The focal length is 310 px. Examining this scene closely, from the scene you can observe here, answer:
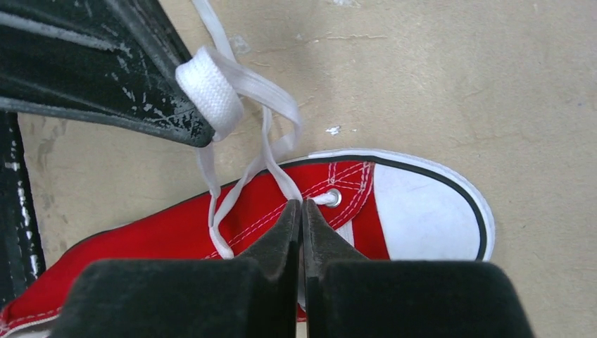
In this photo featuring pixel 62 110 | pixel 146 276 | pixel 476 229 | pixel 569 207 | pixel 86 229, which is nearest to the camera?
pixel 146 276

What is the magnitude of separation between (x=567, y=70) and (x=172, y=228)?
23.7 centimetres

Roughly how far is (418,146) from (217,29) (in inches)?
5.91

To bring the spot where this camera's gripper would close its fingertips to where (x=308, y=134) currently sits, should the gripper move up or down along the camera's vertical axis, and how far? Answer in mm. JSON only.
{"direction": "up", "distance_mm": 40}

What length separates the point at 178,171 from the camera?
0.204 m

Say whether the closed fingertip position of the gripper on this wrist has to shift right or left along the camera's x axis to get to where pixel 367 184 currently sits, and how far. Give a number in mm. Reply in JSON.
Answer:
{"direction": "right", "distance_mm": 31}

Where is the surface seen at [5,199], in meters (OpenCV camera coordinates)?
(-0.220, 0.019, 0.223)

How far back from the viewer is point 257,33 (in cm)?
19.8

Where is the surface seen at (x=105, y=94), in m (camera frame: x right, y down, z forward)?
(-0.058, -0.023, 0.088)

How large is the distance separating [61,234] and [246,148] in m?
0.152

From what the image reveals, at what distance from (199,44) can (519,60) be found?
0.197 meters

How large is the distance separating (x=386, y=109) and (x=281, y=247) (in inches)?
4.95

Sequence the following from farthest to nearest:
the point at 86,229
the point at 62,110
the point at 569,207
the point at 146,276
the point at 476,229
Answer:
the point at 86,229, the point at 569,207, the point at 476,229, the point at 62,110, the point at 146,276

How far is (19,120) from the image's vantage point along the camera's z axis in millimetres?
228

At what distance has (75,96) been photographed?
0.088 meters

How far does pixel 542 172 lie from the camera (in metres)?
0.167

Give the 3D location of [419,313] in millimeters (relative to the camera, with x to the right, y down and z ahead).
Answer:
(12, 14, 31)

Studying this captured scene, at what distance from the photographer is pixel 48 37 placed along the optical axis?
0.078 meters

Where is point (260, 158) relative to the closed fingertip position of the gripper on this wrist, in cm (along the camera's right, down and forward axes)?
(-2.5, -2.5, 3.5)

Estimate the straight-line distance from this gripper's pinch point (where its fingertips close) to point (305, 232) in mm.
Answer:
49

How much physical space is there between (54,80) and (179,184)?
0.408ft

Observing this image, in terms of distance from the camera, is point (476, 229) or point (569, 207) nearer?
point (476, 229)

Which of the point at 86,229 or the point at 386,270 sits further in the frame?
the point at 86,229

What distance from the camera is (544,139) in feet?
0.551

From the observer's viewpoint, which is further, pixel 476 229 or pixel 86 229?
pixel 86 229

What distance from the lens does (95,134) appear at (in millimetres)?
216

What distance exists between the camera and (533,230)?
6.58 inches
